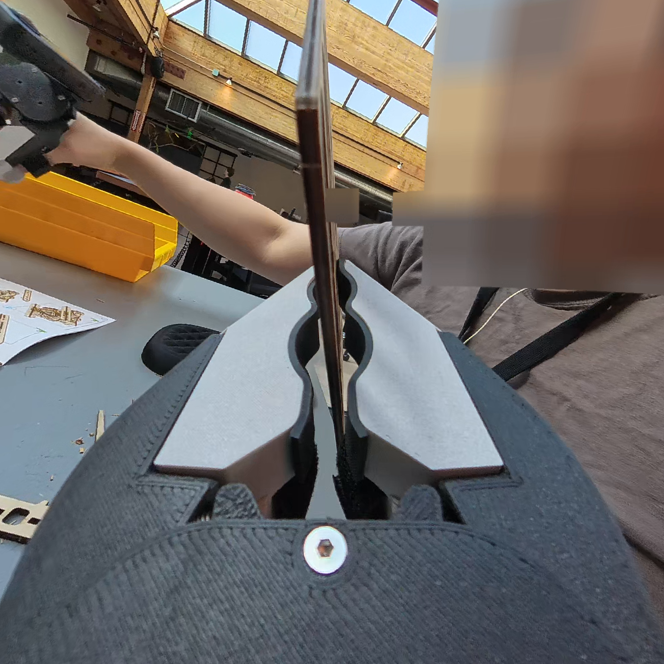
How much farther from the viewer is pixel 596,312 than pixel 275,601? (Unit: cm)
about 22.6 cm
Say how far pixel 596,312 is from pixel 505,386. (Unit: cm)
about 25.7 cm
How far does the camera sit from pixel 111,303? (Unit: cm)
about 46.7 cm
